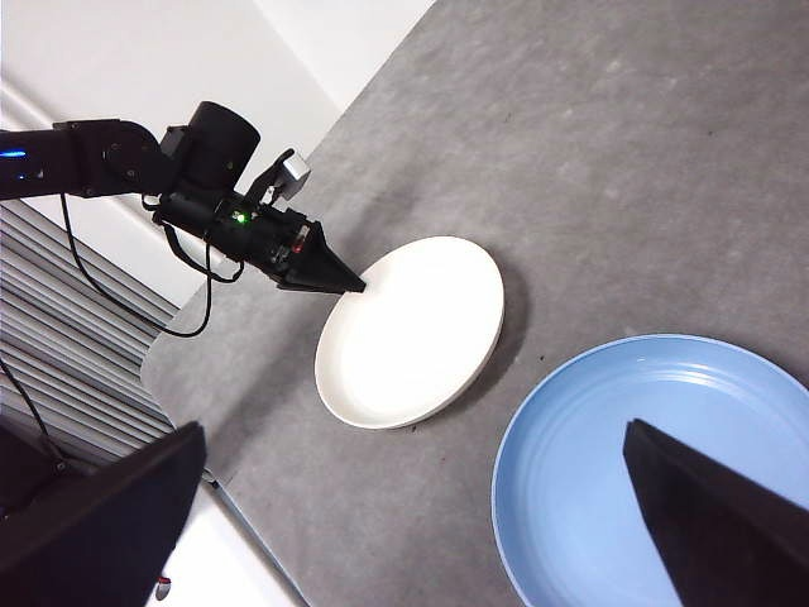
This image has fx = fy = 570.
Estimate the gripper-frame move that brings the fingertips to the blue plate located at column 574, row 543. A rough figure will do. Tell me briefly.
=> 0.10m to the right, 0.19m down and 0.17m forward, gripper frame.
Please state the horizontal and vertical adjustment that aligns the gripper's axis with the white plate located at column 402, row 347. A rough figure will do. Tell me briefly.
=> Move 0.01m to the left and 0.16m down.
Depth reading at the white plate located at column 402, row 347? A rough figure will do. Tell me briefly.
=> Its depth is about 0.53m.
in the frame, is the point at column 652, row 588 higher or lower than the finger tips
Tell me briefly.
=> The point at column 652, row 588 is lower in the frame.
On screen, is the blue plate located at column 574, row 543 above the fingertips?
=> No.
